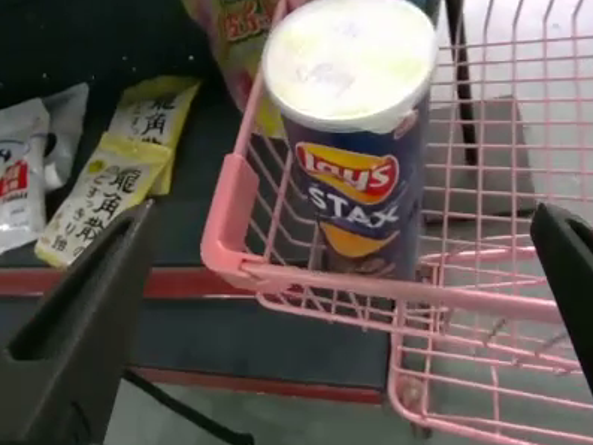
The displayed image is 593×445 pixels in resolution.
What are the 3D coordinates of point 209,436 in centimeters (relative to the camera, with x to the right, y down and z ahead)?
(-17.2, 42.7, 96.6)

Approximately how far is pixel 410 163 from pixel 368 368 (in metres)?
0.651

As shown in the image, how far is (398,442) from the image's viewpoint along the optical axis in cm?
84.6

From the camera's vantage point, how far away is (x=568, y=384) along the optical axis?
2.643 ft

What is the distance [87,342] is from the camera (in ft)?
0.267

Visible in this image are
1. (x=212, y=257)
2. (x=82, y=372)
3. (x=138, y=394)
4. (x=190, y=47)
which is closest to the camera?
(x=82, y=372)

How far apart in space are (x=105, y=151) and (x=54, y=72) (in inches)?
7.26

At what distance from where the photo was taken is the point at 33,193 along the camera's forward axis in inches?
26.04

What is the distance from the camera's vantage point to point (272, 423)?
0.935 m

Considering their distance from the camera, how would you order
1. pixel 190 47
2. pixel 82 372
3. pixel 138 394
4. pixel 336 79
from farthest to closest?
pixel 138 394 > pixel 190 47 > pixel 336 79 > pixel 82 372

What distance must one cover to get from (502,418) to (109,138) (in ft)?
2.475

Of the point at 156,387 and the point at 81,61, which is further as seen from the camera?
the point at 156,387

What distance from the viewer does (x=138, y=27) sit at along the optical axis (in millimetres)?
638

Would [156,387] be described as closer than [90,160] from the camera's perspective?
No

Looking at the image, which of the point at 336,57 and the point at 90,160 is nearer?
the point at 336,57

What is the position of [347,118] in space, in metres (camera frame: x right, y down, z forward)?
(0.018, -0.037, 0.178)

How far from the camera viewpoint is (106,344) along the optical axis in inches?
3.49

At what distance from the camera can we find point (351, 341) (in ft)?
2.746

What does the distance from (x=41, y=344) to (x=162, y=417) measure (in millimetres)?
1043

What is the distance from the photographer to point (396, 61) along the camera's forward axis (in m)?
0.181

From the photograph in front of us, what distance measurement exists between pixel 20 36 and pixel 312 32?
0.654 metres

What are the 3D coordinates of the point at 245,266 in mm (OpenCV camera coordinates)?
(-27, 24, 261)

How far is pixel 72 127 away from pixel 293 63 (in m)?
0.633
